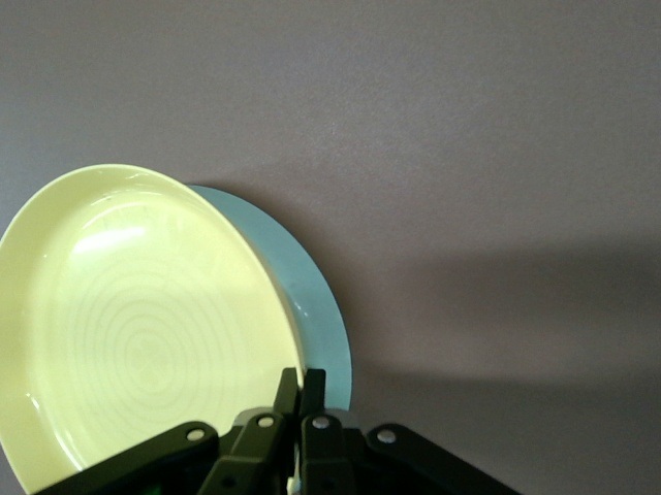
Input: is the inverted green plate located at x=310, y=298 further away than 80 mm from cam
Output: yes
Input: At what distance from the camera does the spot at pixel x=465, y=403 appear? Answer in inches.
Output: 6.9 in
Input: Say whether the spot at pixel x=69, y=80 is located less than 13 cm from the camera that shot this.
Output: no
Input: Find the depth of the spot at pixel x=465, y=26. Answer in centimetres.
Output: 16.0 cm
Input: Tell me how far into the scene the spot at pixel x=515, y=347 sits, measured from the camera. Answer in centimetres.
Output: 16.7 cm
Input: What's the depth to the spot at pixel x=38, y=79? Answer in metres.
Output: 0.240 m
